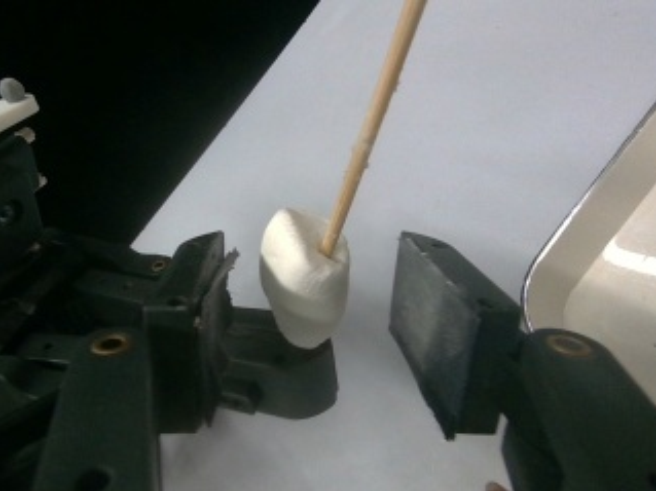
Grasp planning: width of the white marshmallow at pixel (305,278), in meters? Around 0.020 meters across.
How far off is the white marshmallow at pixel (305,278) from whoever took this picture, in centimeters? The white marshmallow at pixel (305,278) sits about 10.5 centimeters away.
